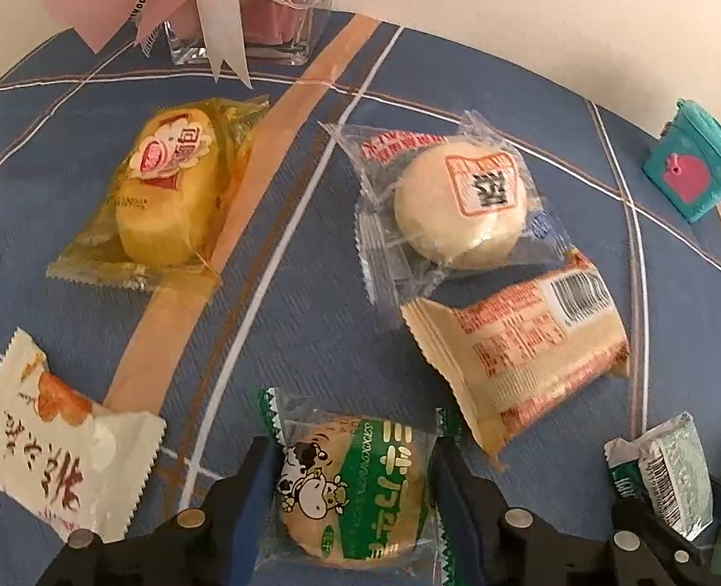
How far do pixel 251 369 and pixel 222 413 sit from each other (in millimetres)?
20

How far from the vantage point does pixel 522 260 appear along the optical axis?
0.143 meters

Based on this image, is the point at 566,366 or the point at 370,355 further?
the point at 370,355

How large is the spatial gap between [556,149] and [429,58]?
128 millimetres

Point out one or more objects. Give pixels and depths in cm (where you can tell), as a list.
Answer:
- beige wrapped pack [520,345]: 11.8 cm
- green cow-print wrapper [359,494]: 9.7 cm
- yellow cake pack [166,196]: 12.6 cm
- clear-wrapped white bun [458,202]

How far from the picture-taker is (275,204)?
17.4 centimetres

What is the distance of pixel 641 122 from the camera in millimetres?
303

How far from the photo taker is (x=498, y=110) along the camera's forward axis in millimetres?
244

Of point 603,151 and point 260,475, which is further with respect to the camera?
point 603,151

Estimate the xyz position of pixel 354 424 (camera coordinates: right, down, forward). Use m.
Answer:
(-0.002, 0.039, 0.110)

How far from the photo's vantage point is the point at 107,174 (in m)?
0.174

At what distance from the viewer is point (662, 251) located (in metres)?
0.210

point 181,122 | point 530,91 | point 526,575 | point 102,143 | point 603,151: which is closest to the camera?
point 526,575

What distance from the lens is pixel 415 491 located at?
0.099 m

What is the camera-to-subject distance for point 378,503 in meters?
0.096

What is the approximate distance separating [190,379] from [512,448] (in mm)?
131

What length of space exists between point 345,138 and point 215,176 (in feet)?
0.271

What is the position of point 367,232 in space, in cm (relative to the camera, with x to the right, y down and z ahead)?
(0.3, -2.2, 14.0)
